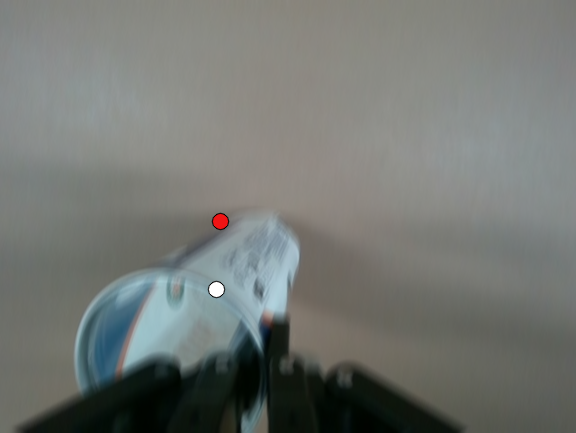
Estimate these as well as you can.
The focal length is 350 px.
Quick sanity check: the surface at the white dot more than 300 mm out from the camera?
Nope.
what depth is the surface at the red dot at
About 333 mm.
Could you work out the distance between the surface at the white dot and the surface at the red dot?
About 209 mm.
